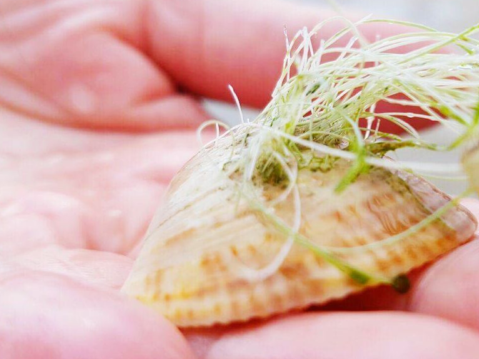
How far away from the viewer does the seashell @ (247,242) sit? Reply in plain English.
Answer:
Somewhere near 7.0 centimetres.
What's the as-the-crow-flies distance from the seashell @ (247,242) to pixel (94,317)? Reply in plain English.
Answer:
Best guess: 1.3 centimetres.
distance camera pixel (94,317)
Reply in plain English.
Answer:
Depth: 6.2 centimetres.
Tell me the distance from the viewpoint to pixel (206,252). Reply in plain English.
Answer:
I'd estimate 7.1 centimetres.
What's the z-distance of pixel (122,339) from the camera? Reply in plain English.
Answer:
It's 6.1 centimetres away.
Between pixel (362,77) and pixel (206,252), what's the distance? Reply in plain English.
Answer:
~1.9 centimetres
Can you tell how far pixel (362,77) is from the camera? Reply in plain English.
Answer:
Depth: 7.9 centimetres.
